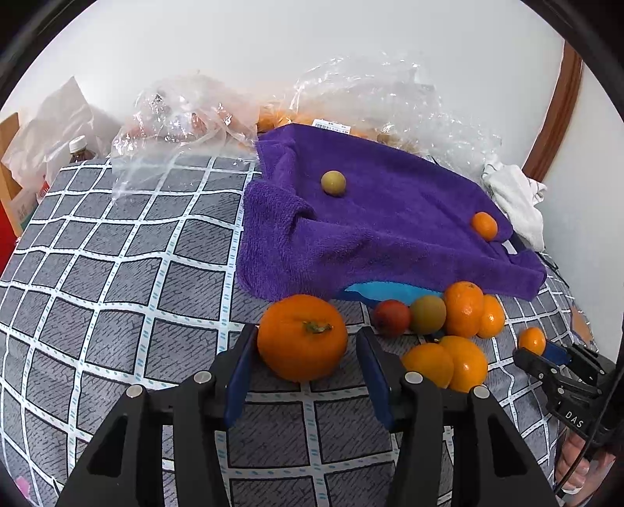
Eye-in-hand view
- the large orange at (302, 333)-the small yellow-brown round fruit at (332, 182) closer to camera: The large orange
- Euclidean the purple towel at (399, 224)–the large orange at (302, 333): 0.16 meters
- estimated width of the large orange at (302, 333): 0.04 meters
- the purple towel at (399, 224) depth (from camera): 0.22 meters
